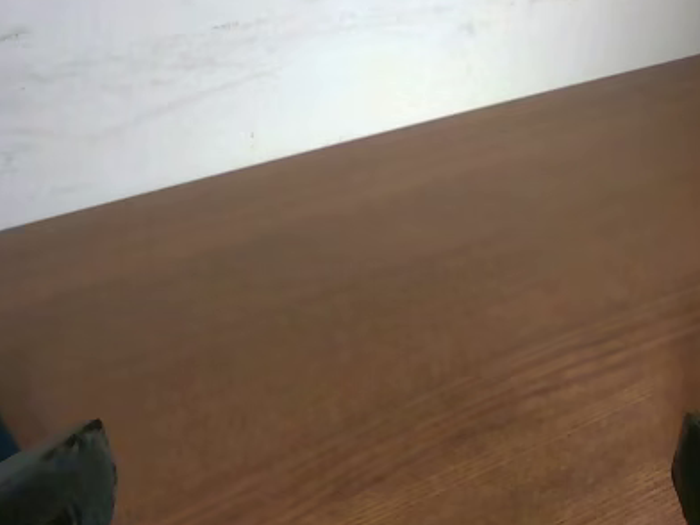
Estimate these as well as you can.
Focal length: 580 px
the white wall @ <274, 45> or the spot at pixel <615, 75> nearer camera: white wall @ <274, 45>
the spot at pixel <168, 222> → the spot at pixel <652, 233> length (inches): 16.5
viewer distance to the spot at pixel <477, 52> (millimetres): 659
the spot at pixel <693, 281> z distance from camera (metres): 0.380
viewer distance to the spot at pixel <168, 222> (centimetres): 54.9
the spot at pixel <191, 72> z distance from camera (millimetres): 568
